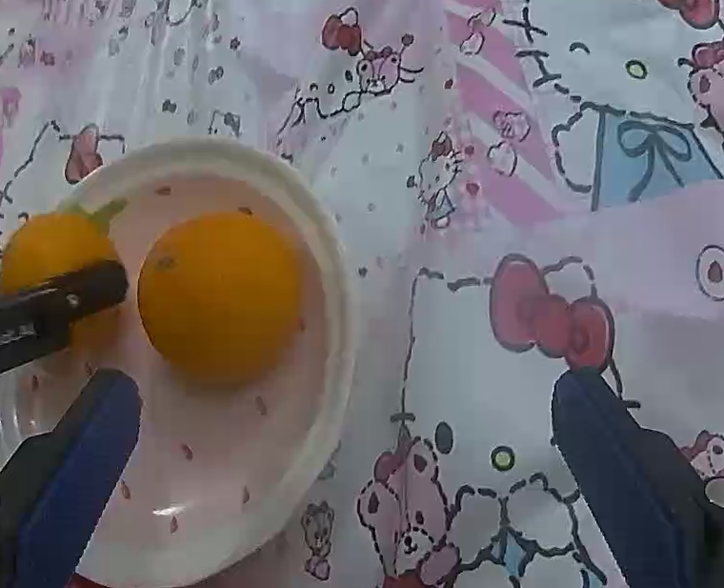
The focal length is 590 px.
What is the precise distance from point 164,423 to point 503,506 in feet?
0.480

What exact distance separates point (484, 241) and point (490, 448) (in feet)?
0.229

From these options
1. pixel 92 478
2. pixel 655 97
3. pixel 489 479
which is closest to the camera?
pixel 92 478

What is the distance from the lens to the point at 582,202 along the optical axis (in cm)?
19.4

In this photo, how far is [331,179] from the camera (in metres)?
0.246

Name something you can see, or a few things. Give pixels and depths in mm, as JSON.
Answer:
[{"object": "Hello Kitty bedspread", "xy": [655, 60], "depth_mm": 199}]

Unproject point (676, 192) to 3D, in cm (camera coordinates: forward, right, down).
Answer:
(18.3, 11.1, -3.2)

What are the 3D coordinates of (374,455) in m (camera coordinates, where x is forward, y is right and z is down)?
(0.199, 0.005, 0.056)

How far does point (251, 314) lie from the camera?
0.665 feet

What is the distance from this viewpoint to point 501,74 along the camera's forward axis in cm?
21.5

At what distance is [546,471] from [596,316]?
0.171 feet

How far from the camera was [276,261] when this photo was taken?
0.692 feet

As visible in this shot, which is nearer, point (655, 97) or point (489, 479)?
point (489, 479)

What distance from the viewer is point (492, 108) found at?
212 millimetres

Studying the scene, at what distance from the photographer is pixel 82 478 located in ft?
0.287

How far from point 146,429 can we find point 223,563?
3.28 inches

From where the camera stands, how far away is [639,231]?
0.185m

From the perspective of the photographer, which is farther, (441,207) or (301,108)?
(301,108)
